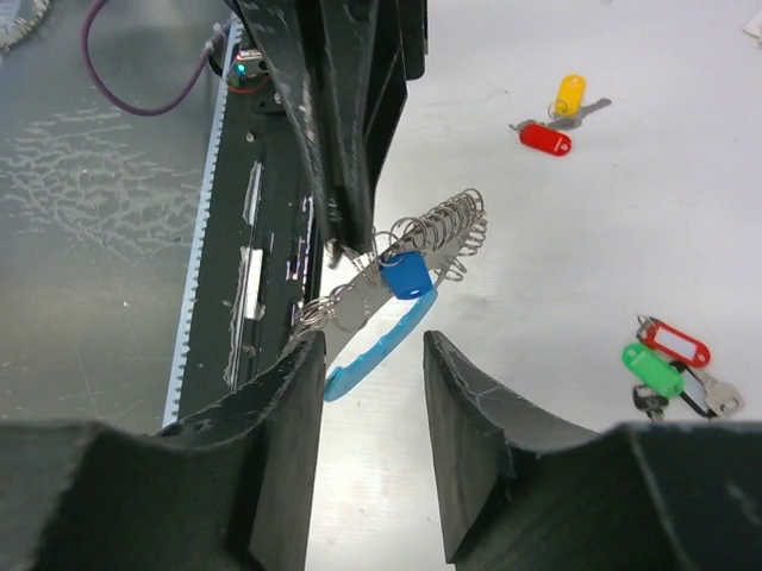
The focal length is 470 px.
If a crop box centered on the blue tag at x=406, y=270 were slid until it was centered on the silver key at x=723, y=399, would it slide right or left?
right
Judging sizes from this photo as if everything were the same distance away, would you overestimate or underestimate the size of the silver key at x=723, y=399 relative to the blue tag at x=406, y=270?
underestimate
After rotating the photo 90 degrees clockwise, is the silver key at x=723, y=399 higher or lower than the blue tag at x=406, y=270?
lower
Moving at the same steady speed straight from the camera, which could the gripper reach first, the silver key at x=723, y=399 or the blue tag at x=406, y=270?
the blue tag
